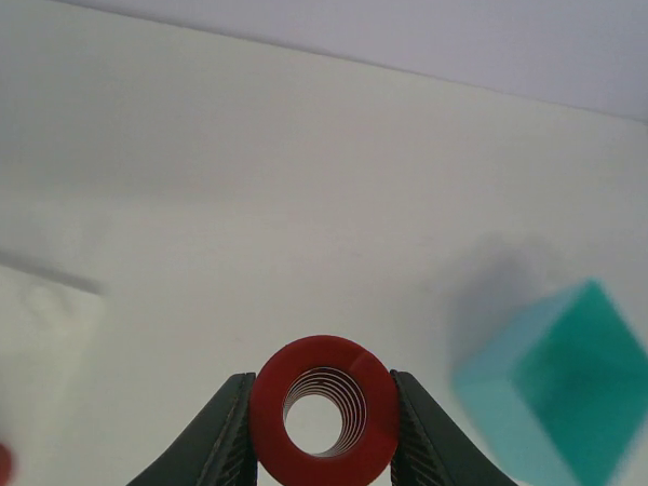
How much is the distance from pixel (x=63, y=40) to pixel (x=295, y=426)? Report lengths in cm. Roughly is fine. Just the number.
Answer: 35
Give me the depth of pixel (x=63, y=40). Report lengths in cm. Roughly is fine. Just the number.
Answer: 31
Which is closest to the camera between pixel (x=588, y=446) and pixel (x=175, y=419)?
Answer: pixel (x=175, y=419)
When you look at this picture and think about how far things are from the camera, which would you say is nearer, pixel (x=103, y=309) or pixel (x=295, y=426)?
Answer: pixel (x=295, y=426)
